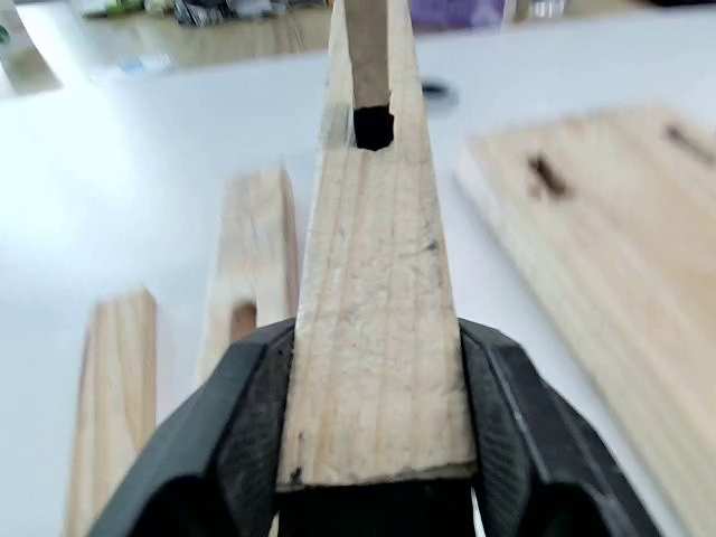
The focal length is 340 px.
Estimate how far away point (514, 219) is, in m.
0.175
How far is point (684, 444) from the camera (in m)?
0.115
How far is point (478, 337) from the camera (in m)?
0.077
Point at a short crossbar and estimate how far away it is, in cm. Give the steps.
Pixel: (110, 382)
Endpoints: (79, 410), (155, 418)
Apparent span = sqrt((155 - 79)^2 + (418 - 410)^2) = 76 px
Physical span ≈ 3.1 cm
Depth = focal length * physical span / apparent span = 340 * 3.1 / 76 = 13.9 cm
